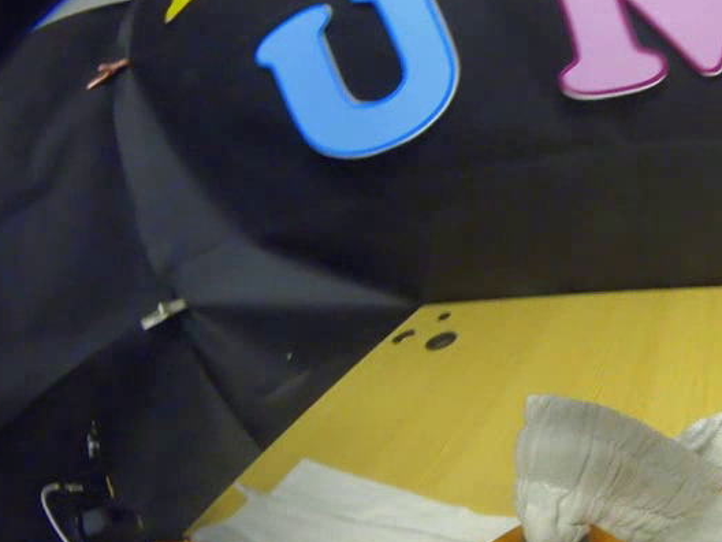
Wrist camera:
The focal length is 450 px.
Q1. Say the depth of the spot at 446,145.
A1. around 597 mm

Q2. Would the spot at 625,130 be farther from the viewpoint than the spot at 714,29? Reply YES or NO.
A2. YES

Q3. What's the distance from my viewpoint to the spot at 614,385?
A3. around 386 mm

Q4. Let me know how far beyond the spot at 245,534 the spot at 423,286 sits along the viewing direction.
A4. around 385 mm

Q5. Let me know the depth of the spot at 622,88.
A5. around 403 mm

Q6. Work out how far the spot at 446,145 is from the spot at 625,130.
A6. around 246 mm

